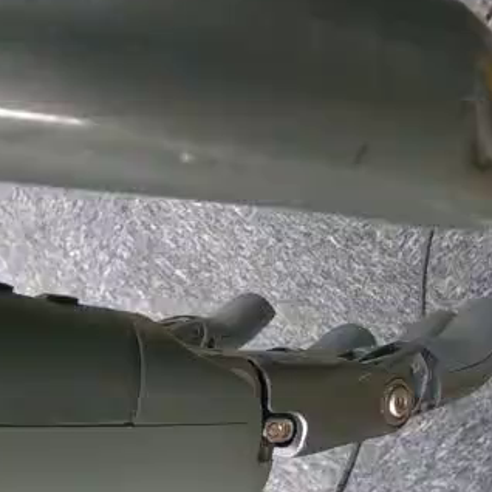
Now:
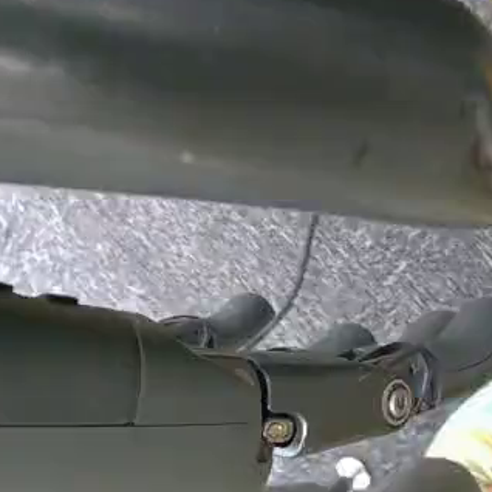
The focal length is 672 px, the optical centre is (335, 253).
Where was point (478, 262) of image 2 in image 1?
out of view
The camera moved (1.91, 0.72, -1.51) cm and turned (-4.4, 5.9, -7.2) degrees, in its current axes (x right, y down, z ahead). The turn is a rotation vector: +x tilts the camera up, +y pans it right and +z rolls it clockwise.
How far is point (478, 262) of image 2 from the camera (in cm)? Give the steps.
Same point in image 1: out of view, so can't triangulate
Depth by eye ≈ 72.1 cm
